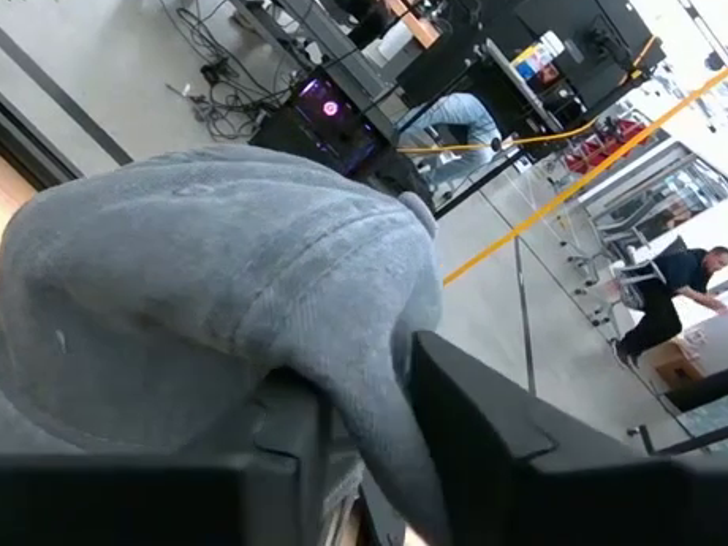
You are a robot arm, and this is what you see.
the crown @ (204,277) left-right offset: Left: 0.030 m.
